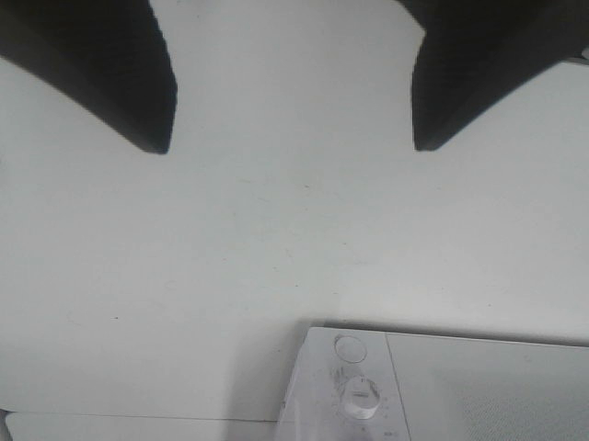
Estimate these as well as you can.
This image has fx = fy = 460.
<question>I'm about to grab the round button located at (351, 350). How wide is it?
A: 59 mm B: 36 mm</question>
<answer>B: 36 mm</answer>
